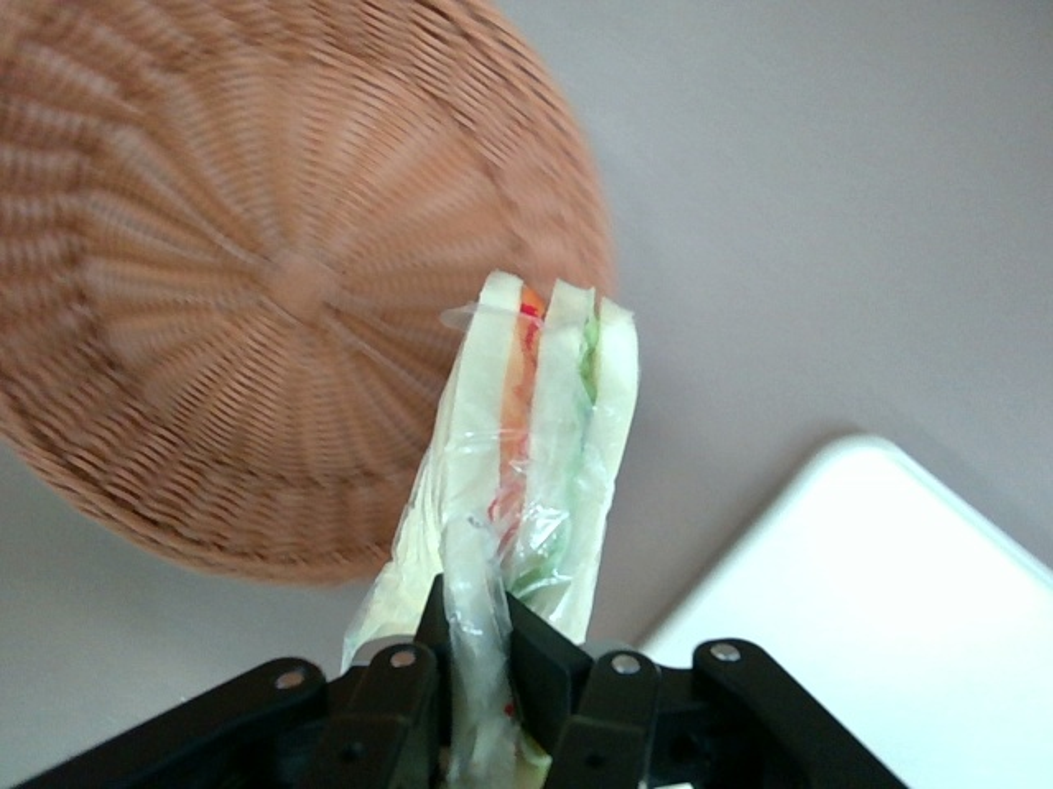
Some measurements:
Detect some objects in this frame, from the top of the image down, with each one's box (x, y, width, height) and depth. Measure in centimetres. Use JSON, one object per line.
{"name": "brown wicker basket", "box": [0, 0, 610, 582], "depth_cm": 31.6}
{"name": "white tray", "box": [643, 437, 410, 352], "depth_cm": 39.0}

